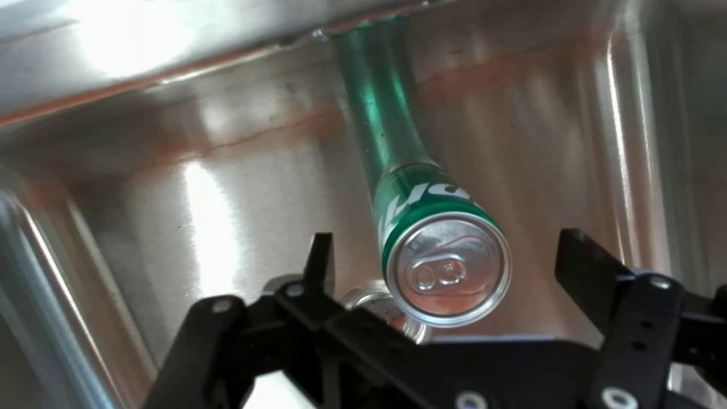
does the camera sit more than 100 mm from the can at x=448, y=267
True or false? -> true
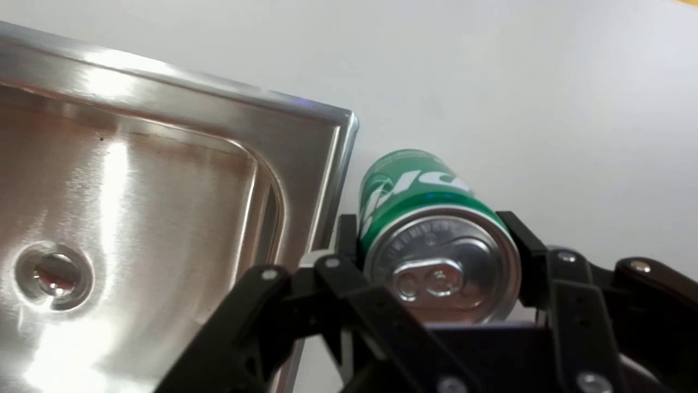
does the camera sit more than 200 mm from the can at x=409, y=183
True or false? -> false
